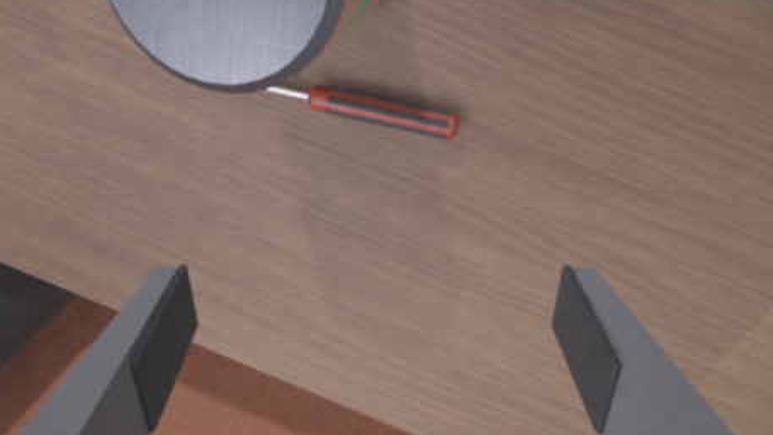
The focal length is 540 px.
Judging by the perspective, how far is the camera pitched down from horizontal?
Around 60 deg
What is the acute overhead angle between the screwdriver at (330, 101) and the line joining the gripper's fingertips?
Around 10 deg
